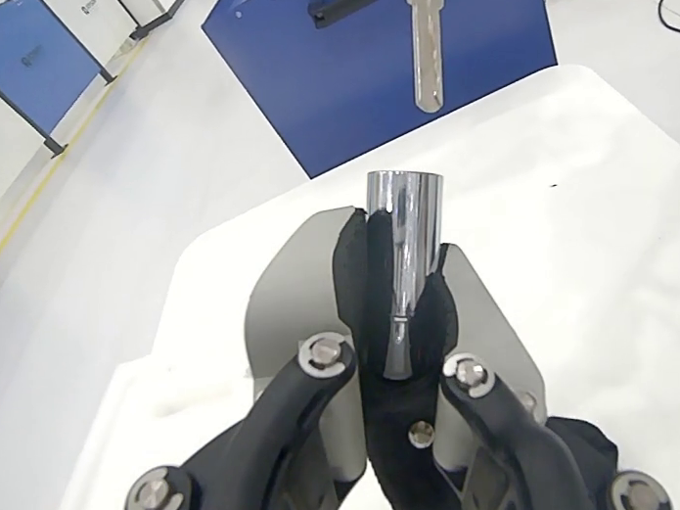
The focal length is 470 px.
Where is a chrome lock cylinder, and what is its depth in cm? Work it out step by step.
Position in the image: (408, 229)
Edge pixels: (404, 171), (404, 379)
Size in pixels = 379 − 171 = 208 px
Actual size ≈ 5.0 cm
Depth = focal length × actual size ÷ size in pixels = 470 × 5.0 ÷ 208 = 11.3 cm
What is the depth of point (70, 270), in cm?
227.9
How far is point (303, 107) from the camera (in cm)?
65.4
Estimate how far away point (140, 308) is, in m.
1.771
